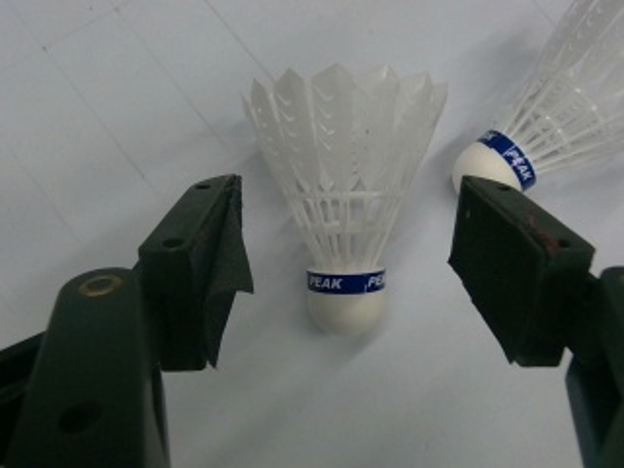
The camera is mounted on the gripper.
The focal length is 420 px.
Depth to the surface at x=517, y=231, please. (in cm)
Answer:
8.2
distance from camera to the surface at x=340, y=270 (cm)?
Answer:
12.7
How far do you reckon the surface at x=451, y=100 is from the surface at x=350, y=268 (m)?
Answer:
0.091
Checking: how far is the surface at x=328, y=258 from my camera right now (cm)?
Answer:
12.8
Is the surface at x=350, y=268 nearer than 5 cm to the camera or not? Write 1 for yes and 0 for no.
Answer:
0
